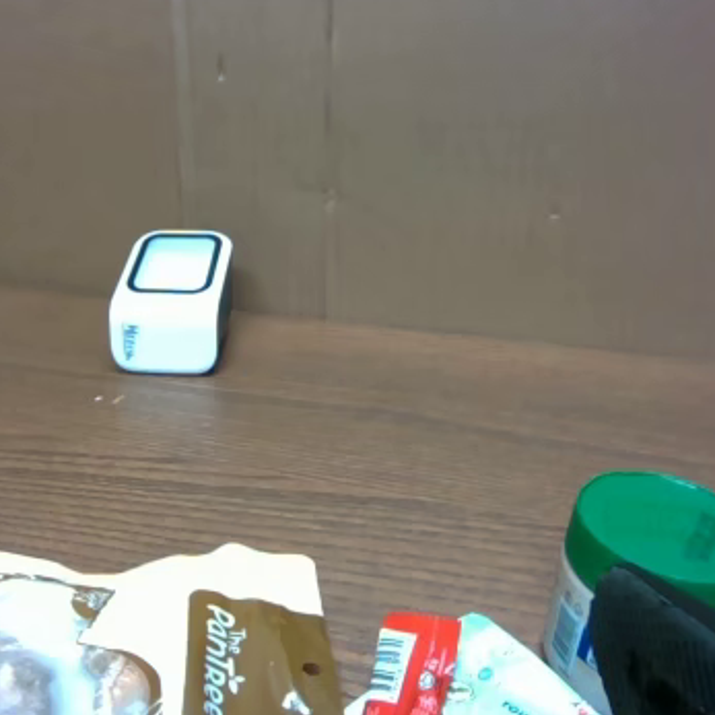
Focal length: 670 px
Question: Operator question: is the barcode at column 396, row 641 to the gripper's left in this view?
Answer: no

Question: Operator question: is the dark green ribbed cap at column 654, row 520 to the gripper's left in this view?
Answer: no

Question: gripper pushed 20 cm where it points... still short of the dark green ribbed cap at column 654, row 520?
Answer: no

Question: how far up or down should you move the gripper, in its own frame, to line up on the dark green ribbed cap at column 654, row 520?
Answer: 0.095 m down

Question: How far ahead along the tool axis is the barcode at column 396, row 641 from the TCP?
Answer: 0.127 m

